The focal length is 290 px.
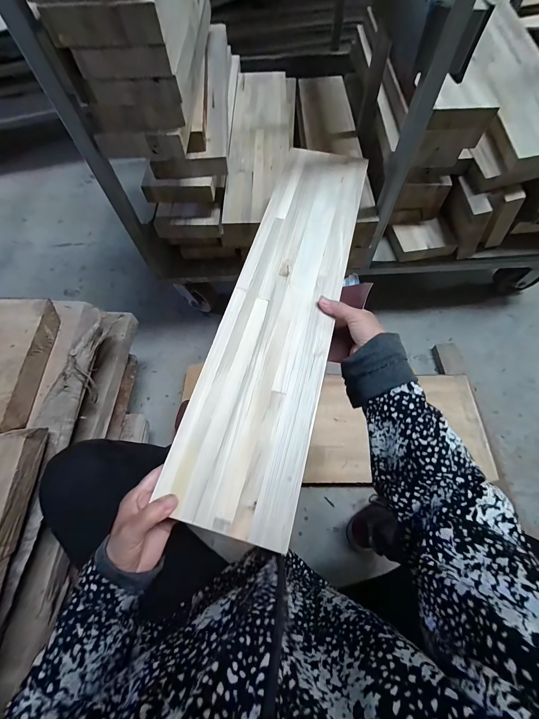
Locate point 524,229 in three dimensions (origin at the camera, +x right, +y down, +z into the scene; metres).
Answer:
(0.661, -0.337, 0.750)

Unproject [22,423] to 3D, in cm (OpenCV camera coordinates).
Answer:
(-40.8, 10.6, 47.9)

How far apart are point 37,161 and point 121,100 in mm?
1564

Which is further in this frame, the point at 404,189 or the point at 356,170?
the point at 404,189

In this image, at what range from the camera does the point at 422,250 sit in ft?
2.53

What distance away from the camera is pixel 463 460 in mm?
293

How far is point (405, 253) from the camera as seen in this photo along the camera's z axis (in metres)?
0.78

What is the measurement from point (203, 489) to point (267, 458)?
0.243 ft

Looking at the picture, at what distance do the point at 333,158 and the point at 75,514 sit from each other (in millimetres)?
705

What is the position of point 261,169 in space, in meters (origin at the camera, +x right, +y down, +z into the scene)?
(-0.020, -0.451, 0.687)

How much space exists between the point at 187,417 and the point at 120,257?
39.08 inches

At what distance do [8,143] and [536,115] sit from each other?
213.0cm

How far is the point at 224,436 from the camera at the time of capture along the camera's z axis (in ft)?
1.08

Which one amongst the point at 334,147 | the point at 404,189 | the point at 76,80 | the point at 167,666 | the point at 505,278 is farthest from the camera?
the point at 505,278

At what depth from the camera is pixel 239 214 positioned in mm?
622

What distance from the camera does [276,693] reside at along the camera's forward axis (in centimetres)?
17.6

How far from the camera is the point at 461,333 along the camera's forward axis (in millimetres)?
969

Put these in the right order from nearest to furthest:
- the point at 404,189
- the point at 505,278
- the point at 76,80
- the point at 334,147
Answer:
1. the point at 76,80
2. the point at 404,189
3. the point at 334,147
4. the point at 505,278

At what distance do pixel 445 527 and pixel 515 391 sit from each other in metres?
0.85

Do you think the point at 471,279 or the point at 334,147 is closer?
the point at 334,147

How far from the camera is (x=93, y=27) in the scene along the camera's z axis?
373mm

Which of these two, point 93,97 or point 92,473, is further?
point 93,97

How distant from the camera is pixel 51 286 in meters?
1.08
